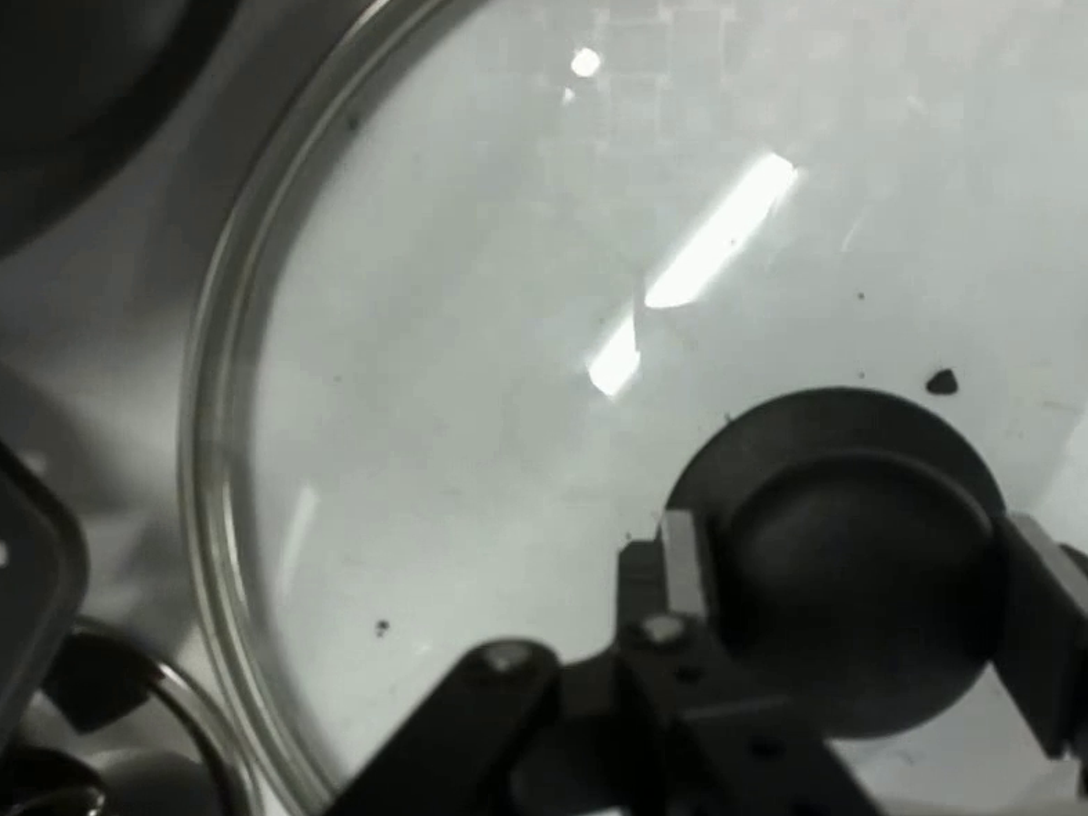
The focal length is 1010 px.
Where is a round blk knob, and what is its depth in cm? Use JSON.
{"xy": [863, 574], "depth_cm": 14.3}
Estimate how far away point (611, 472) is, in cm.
20.8
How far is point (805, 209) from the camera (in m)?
0.19
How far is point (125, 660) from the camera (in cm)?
22.9
